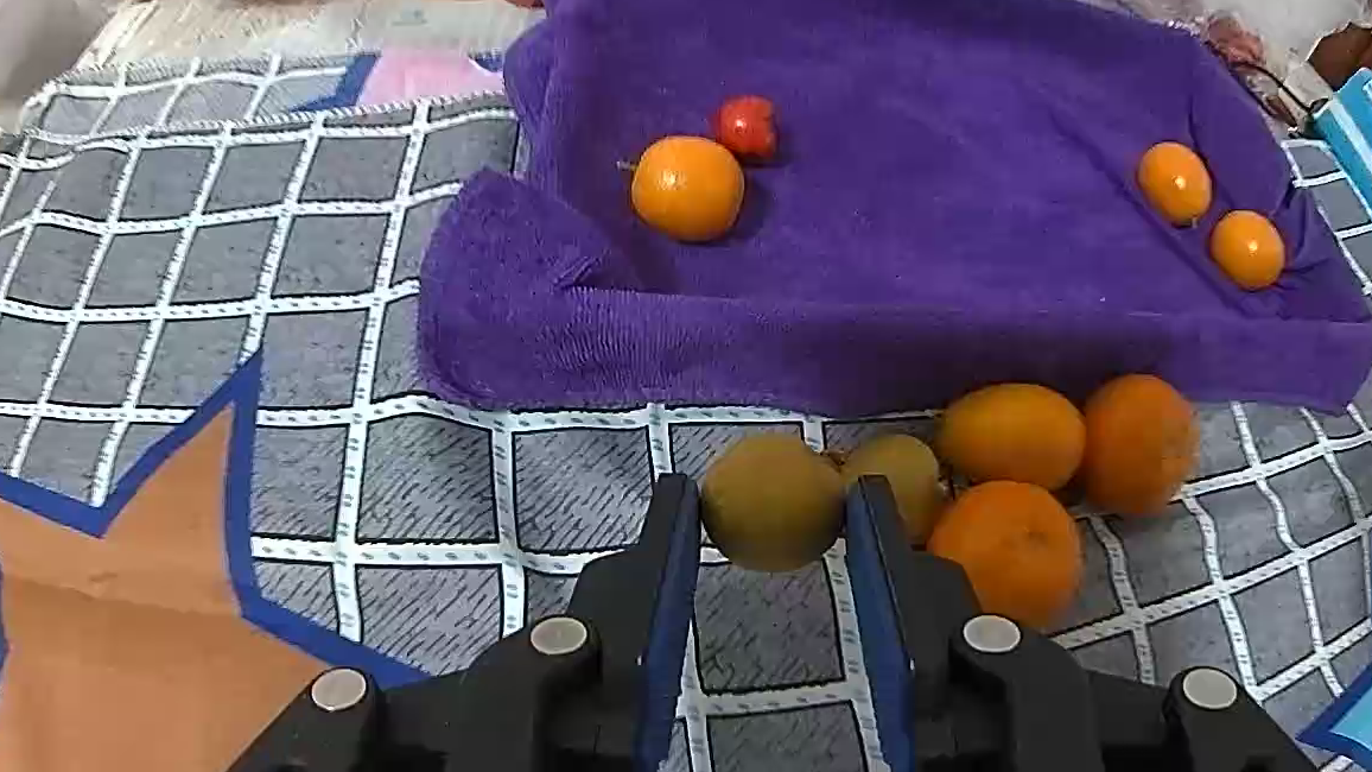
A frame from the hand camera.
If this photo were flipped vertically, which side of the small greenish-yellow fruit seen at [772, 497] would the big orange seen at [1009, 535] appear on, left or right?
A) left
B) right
B

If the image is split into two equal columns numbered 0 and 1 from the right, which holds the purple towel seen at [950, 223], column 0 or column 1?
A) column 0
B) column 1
A

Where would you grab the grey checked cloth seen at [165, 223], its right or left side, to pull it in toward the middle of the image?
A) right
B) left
A

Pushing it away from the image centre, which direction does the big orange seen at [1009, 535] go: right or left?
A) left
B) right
B

